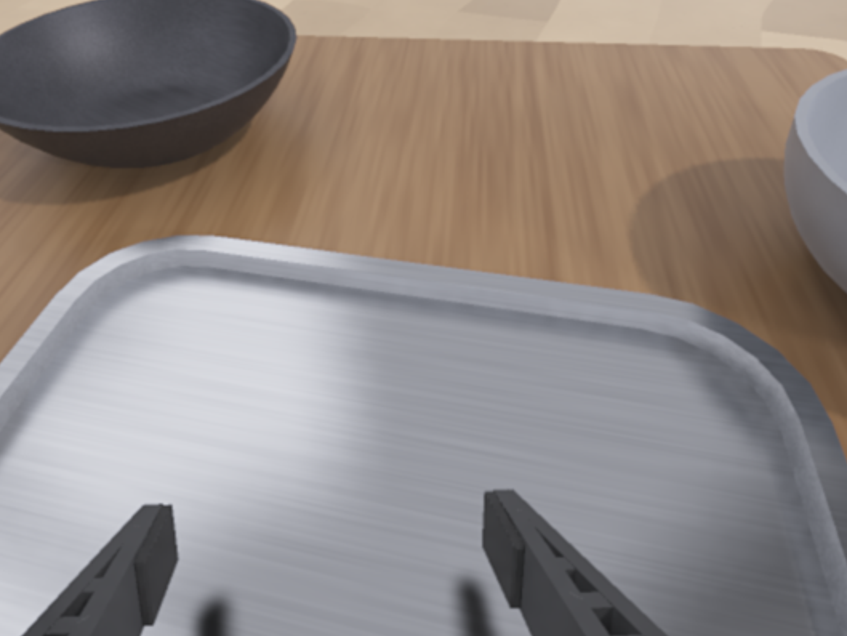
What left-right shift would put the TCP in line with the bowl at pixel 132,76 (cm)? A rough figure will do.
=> Left by 10 centimetres.
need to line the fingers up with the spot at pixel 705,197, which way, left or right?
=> Right.
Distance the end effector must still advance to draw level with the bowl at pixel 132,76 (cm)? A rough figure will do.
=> Approx. 23 centimetres.
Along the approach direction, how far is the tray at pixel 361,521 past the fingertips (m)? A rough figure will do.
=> Approx. 0.02 metres.
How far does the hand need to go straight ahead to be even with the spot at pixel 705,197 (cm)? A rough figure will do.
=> Approx. 12 centimetres.
